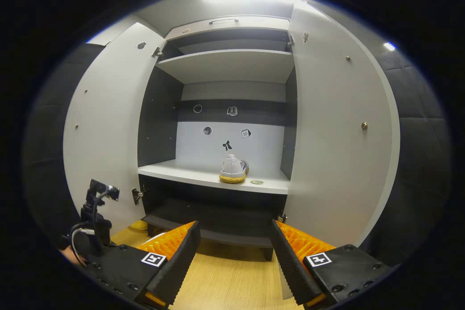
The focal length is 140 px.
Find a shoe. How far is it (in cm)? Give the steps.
Pixel: (234, 166)
Endpoints: (222, 165), (245, 176)
Span in the image = √((245 − 222)² + (176 − 165)²) = 25 px
Actual span ≈ 6.7 cm
Distance = focal length × actual span / span in the image = 140 × 6.7 / 25 = 37.5 cm
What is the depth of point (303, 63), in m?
0.230
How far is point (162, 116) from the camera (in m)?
0.495
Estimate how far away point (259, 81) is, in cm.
54.4
